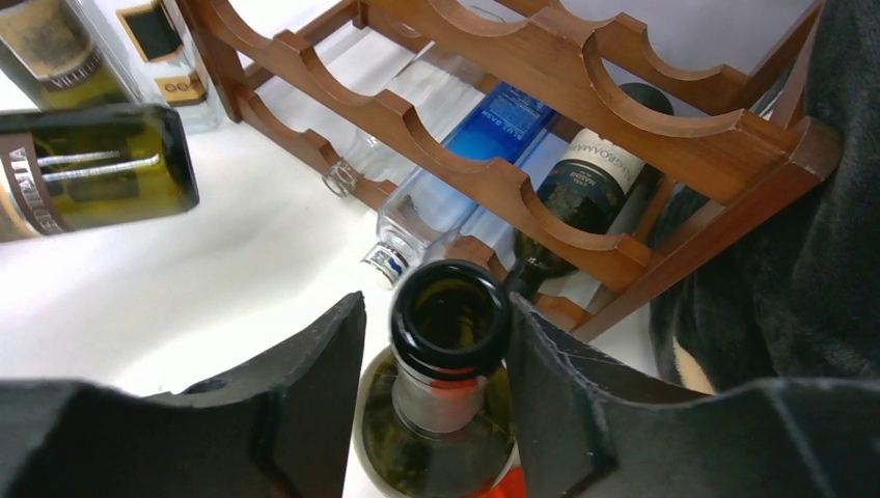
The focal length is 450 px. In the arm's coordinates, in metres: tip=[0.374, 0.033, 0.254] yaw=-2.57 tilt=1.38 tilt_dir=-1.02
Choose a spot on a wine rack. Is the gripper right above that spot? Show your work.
Wine rack: at (749, 160)
Spot straight below the gripper: (433, 301)
Offset right in the image ≈ 0.128 m
Offset up in the image ≈ 0.065 m
Image right, in the arm's axes = (cos(yaw), sin(yaw)) = (cos(-2.57), sin(-2.57)) = (-0.841, -0.541)
Image up, in the arm's axes = (-sin(yaw), cos(yaw)) = (0.541, -0.841)
Move = offset right × image right + offset up × image up = 0.128 × (-0.841, -0.541) + 0.065 × (0.541, -0.841) = (-0.072, -0.124) m
New position = tip + move = (0.374, 0.033) + (-0.072, -0.124) = (0.302, -0.091) m
Distance to move = √((-0.072)² + (-0.124)²) = 0.143 m
Lined up (within 0.02 m)? 0.143 ≥ 0.02, so no
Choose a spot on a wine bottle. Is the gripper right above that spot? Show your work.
Wine bottle: at (587, 182)
Spot straight below the gripper: (433, 301)
Offset right in the image ≈ 0.148 m
Offset up in the image ≈ 0.180 m
Image right, in the arm's axes = (cos(yaw), sin(yaw)) = (cos(-2.57), sin(-2.57)) = (-0.841, -0.541)
Image up, in the arm's axes = (-sin(yaw), cos(yaw)) = (0.541, -0.841)
Move = offset right × image right + offset up × image up = 0.148 × (-0.841, -0.541) + 0.180 × (0.541, -0.841) = (-0.027, -0.231) m
New position = tip + move = (0.374, 0.033) + (-0.027, -0.231) = (0.347, -0.198) m
Distance to move = √((-0.027)² + (-0.231)²) = 0.233 m
Lined up (within 0.02 m)? 0.233 ≥ 0.02, so no
